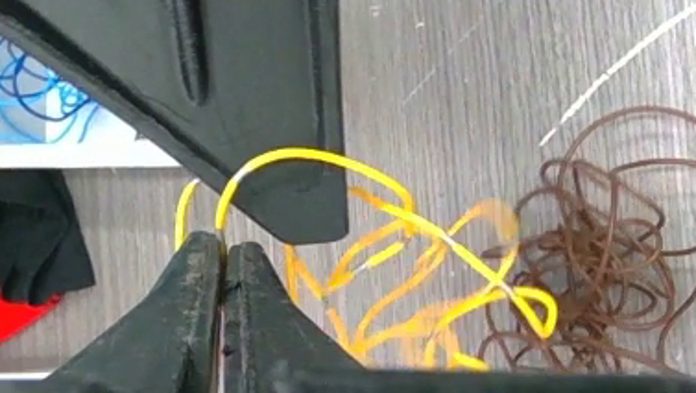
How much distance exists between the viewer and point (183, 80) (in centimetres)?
12.5

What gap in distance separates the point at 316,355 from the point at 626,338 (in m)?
0.25

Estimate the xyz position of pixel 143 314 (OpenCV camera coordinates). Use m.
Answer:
(-0.026, 0.015, 0.101)

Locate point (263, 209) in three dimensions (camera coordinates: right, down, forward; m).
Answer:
(-0.015, 0.002, 0.135)

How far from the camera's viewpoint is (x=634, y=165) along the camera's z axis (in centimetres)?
31.2

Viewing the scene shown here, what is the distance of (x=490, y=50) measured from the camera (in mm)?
338

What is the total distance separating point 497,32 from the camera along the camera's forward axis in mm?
336

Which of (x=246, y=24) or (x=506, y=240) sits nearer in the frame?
(x=246, y=24)

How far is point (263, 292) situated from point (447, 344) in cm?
25.1

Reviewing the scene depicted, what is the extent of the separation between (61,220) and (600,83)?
0.984 ft

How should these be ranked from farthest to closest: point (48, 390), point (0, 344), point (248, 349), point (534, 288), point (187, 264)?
point (0, 344), point (534, 288), point (187, 264), point (248, 349), point (48, 390)

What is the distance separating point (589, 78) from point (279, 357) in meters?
0.26

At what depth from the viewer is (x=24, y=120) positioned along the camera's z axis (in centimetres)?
43.7

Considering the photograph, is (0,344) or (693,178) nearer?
(693,178)

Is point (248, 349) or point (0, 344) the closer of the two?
point (248, 349)

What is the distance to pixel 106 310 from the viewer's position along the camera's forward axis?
45.2 cm

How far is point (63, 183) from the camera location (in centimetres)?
46.4

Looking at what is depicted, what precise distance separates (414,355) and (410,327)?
1.2 centimetres

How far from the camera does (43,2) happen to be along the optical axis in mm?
117

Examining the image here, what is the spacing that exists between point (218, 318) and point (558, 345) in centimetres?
24.6

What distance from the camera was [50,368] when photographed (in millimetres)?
477

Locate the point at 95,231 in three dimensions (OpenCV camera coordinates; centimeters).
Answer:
(-14.9, 2.1, 45.5)

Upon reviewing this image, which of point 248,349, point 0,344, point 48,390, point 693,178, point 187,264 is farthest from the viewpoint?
point 0,344
